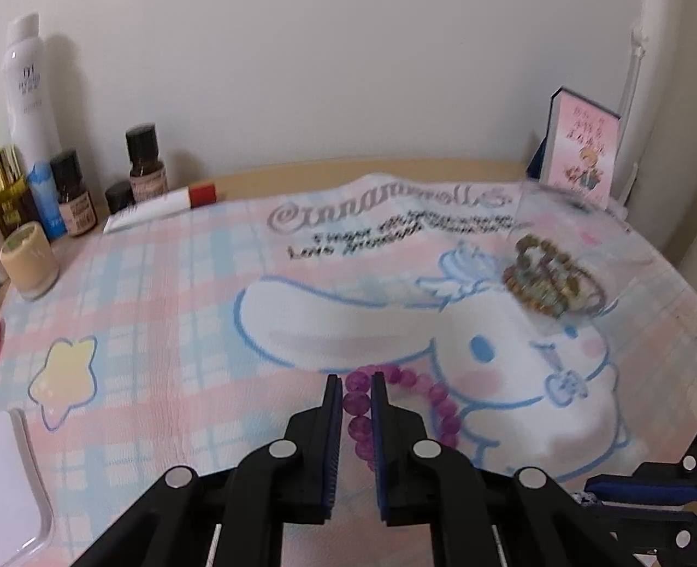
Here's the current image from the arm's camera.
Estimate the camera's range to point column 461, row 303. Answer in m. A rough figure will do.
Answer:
About 0.22 metres.
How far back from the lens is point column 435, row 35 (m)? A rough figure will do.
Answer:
Point column 435, row 35 sits about 0.33 metres away.
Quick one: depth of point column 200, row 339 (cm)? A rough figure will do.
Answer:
I'd estimate 18 centimetres.
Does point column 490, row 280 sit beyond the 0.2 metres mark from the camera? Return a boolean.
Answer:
True
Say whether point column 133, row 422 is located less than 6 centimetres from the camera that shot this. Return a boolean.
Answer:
False
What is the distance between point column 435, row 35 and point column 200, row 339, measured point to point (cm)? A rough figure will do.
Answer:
~42 centimetres
